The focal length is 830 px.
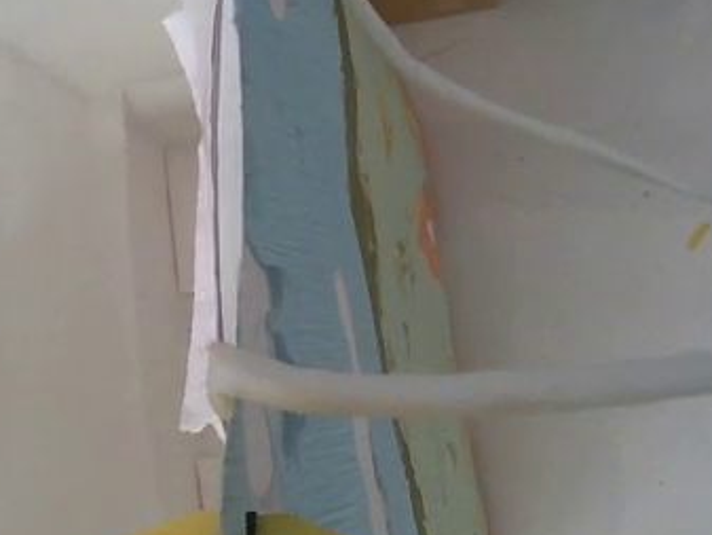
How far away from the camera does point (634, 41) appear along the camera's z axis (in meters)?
0.331

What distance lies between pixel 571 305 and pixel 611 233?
0.030m

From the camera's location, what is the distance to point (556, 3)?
339 millimetres

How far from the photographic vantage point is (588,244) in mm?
324

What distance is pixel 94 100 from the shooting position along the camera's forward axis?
0.303m

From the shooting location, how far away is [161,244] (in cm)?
33.4

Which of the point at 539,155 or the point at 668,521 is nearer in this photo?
the point at 668,521

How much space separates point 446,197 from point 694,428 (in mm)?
120

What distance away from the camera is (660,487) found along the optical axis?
0.307 meters

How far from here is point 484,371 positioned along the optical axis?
0.315 meters

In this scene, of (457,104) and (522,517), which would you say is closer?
(522,517)

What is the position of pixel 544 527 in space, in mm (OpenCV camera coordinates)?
(67, 94, 313)

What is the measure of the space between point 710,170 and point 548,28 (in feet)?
0.265

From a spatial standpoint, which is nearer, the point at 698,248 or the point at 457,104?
the point at 698,248

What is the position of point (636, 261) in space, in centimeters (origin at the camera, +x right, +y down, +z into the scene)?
(10.1, -0.2, 32.0)

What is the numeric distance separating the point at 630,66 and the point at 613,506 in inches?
6.38

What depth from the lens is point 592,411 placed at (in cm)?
31.5
